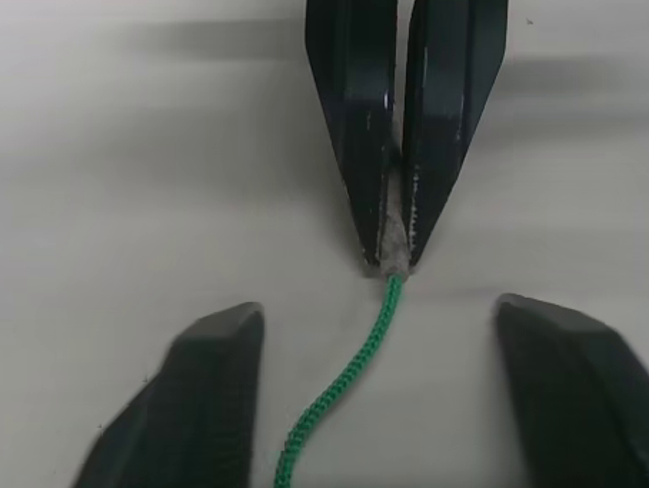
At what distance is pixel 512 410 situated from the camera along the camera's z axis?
89 mm

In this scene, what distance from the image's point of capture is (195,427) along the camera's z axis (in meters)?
0.064

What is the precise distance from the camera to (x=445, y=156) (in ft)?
0.321

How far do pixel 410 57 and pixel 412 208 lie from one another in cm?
2.8

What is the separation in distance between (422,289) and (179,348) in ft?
0.153

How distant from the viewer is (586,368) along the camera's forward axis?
2.70 inches

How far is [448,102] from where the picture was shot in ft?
0.321

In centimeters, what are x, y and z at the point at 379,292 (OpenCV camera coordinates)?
(1.0, 0.9, 10.2)

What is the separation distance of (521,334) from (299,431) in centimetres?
3.9

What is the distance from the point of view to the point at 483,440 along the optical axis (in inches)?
3.44

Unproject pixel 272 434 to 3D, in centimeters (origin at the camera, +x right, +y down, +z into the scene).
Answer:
(-0.8, 3.0, 8.8)

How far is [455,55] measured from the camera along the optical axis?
98 millimetres

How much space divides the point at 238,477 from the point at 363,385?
2.6cm

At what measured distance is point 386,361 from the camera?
0.096 m

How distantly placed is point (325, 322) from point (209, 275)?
0.024m

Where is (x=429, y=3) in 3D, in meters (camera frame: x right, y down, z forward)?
(0.018, -0.042, 0.099)

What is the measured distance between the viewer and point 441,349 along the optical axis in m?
0.097

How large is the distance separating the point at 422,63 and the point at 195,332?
0.196 feet
